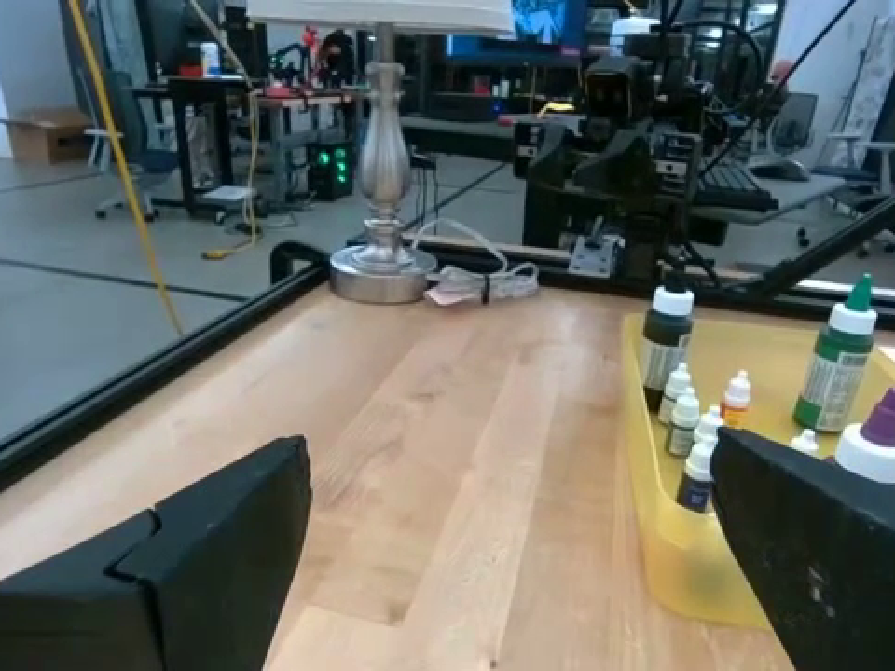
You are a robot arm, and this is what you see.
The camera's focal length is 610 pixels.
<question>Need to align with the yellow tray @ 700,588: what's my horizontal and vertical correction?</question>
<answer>107 millimetres to the right, then 150 millimetres down</answer>
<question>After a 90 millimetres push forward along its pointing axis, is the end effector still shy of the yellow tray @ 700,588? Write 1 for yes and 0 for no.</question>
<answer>1</answer>
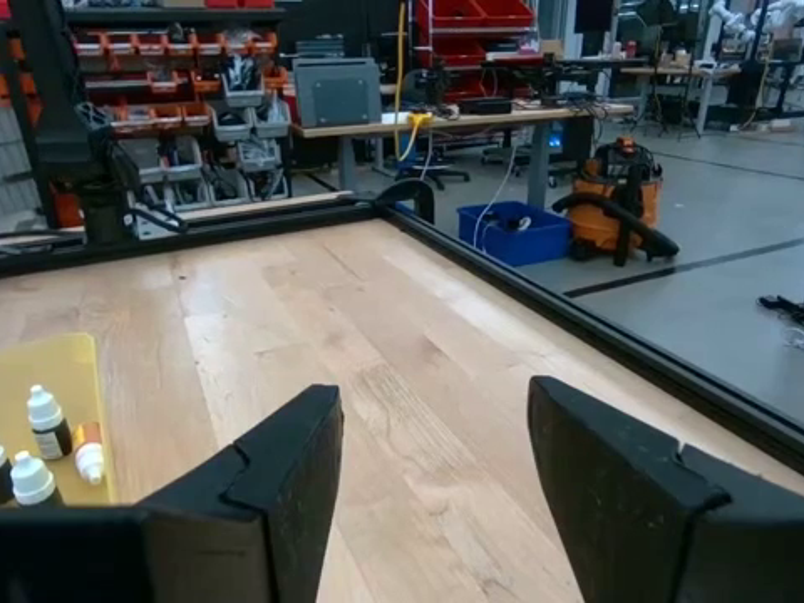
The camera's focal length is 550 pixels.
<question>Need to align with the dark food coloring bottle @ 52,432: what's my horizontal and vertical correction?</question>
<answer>206 millimetres to the left, then 127 millimetres down</answer>
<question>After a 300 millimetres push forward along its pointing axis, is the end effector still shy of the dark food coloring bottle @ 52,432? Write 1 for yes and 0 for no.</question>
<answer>0</answer>
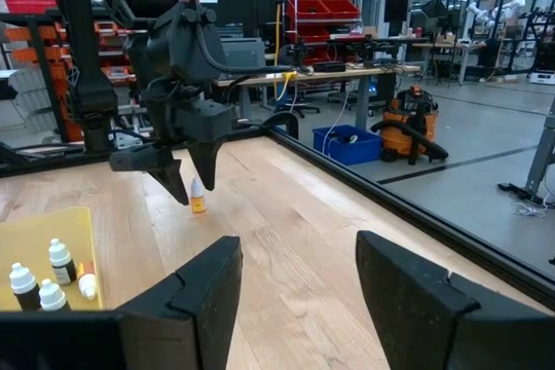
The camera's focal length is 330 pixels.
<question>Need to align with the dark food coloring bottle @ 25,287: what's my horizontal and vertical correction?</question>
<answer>223 millimetres to the left, then 129 millimetres down</answer>
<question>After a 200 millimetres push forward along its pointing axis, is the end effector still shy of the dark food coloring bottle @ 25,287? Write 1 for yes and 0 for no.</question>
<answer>0</answer>
